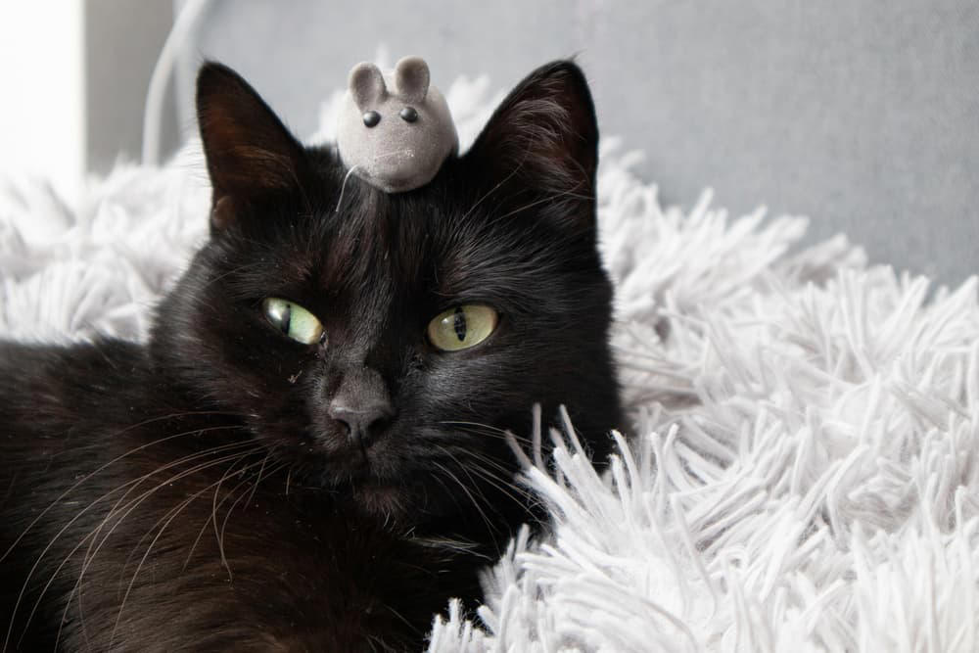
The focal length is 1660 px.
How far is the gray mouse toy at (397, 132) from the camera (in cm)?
38.4
